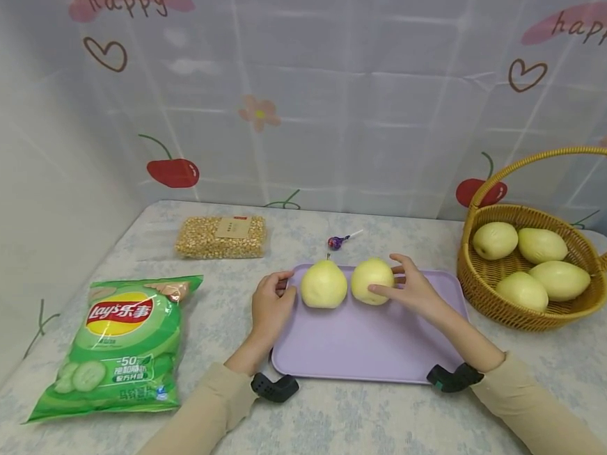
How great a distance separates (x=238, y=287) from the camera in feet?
1.944

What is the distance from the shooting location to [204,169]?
70.1 centimetres

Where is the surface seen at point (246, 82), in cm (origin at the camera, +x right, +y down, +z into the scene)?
(-8.7, -25.3, 54.2)

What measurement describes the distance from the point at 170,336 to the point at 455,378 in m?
0.389

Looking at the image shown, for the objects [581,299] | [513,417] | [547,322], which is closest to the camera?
[513,417]

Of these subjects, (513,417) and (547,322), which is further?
(547,322)

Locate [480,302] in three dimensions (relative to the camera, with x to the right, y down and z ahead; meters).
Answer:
(0.286, 0.136, 0.506)

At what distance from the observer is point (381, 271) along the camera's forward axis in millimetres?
522

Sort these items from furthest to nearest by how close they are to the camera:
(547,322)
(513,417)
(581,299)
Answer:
(581,299)
(547,322)
(513,417)

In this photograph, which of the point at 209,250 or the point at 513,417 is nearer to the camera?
the point at 513,417

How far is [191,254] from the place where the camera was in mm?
635

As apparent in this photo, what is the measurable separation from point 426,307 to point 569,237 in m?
0.363

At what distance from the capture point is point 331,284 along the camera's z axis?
0.512 m

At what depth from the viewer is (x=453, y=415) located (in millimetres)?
412

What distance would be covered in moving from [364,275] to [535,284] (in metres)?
0.265

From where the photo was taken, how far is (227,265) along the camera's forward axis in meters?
0.630

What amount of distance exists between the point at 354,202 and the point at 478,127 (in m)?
0.284

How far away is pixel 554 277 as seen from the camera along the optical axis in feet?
1.565

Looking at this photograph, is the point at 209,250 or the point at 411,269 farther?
the point at 209,250

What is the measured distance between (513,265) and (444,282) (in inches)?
5.97

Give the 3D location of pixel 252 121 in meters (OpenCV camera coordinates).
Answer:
(-0.086, -0.203, 0.593)

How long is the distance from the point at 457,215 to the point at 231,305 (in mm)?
492

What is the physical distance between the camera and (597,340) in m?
0.467
